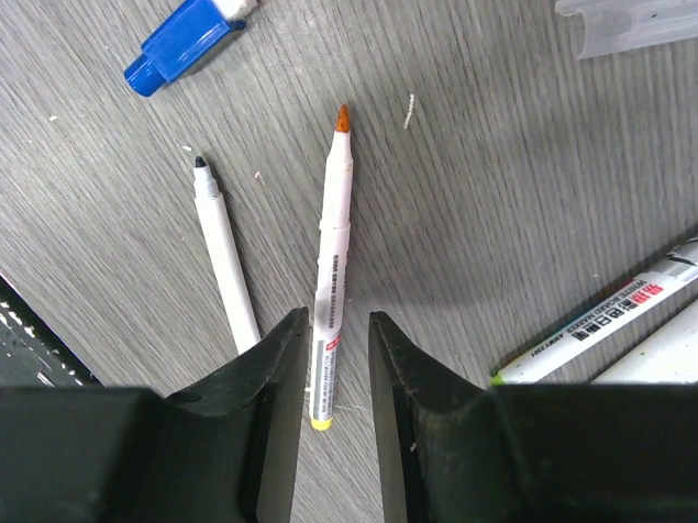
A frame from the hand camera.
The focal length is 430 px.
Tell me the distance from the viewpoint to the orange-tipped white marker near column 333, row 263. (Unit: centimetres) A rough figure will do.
14cm
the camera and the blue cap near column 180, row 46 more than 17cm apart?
Nope
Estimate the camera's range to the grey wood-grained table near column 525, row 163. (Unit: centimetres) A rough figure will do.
13cm
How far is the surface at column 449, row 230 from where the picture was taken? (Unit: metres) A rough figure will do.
0.14m
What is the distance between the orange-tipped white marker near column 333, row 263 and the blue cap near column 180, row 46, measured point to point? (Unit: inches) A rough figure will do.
3in
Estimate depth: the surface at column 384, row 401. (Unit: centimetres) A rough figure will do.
9cm
